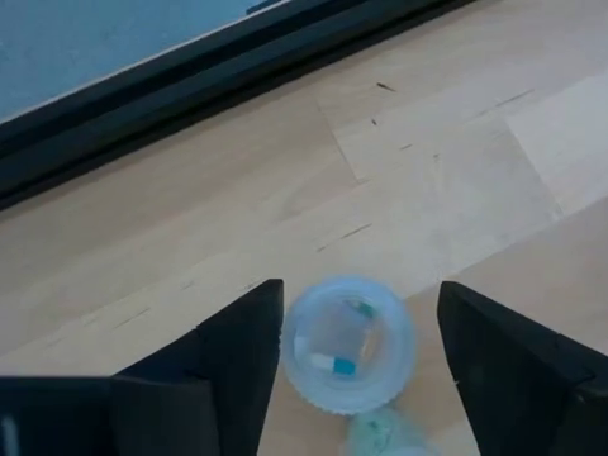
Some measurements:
### Tell me the distance from the viewpoint to the spot at pixel (278, 224). Give it in inches.
Roughly 6 inches.

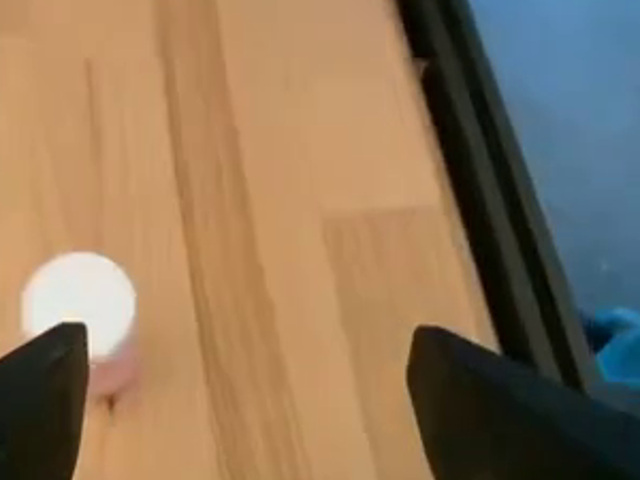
### Tell me the distance from the viewpoint to the spot at pixel (611, 73). Give it in inches.
Roughly 49 inches.

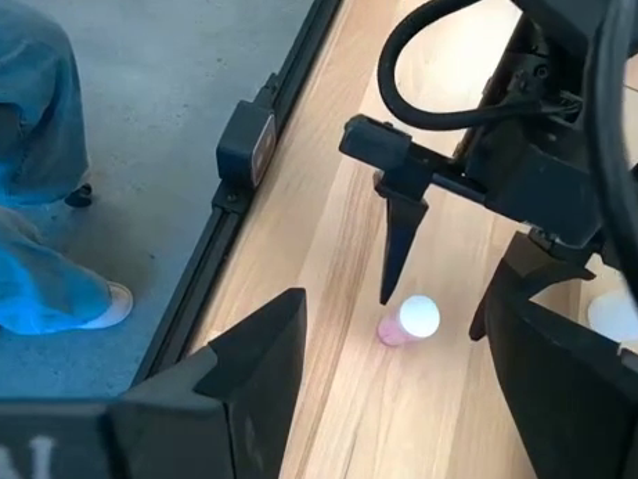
### Tell me the distance from the viewpoint to the spot at pixel (234, 342). Give it in inches.
Roughly 3 inches.

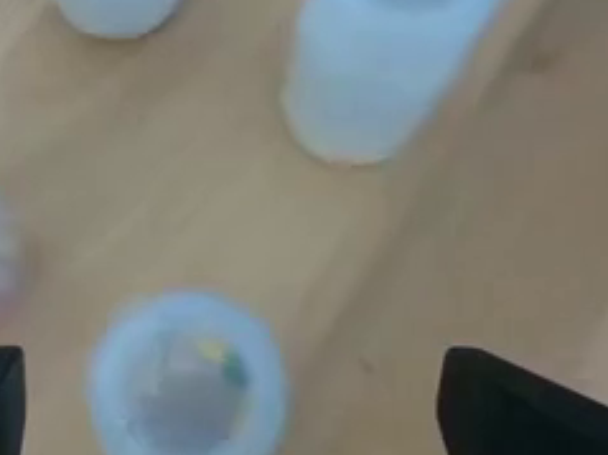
### Tell me the distance from the viewpoint to the spot at pixel (337, 47). Give it in inches.
Roughly 6 inches.

